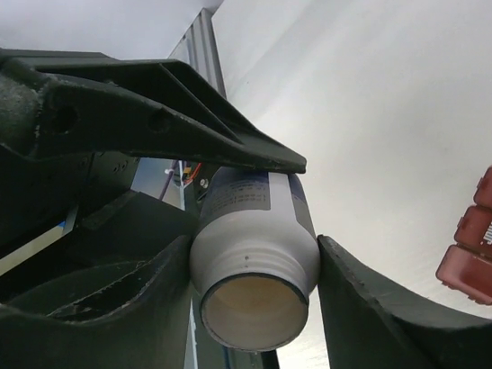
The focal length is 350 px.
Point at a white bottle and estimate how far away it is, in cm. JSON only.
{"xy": [254, 257], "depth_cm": 11.0}
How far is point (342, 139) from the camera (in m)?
0.358
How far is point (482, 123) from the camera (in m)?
0.260
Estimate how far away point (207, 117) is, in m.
0.151
